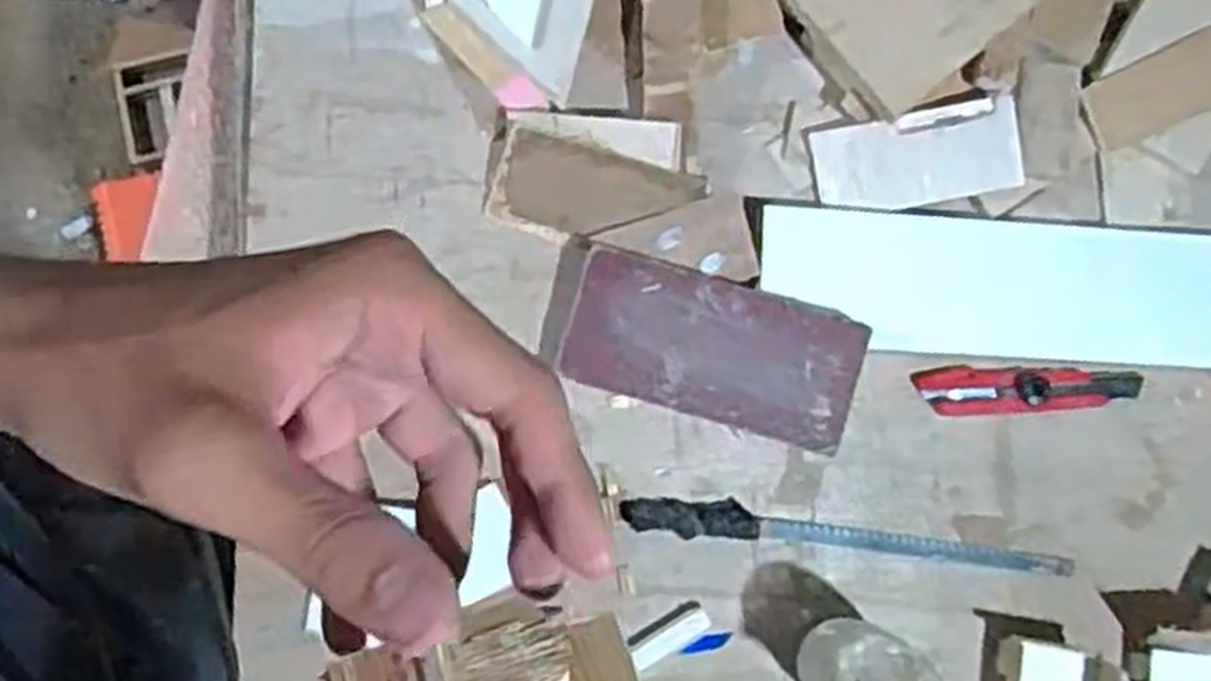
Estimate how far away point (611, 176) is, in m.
0.739
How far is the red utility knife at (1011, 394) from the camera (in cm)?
77.7
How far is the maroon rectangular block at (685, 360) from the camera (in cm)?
73.4
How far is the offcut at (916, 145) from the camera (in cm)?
78.1
